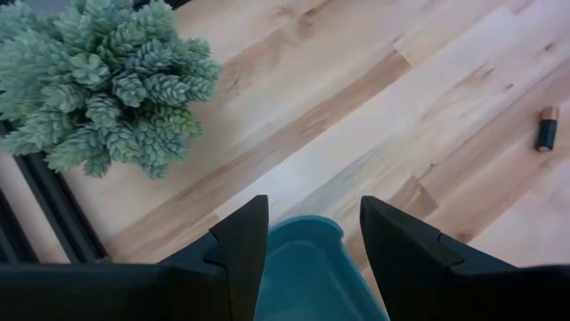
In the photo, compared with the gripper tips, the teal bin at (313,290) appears lower.
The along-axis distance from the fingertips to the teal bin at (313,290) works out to 11.7 cm.
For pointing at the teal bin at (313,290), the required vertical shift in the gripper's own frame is down.
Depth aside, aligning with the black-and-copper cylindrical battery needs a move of 27.4 cm to the right and 0.2 cm up.
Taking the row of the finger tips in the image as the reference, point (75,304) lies below it.
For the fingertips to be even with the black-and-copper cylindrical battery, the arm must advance 21.4 cm.
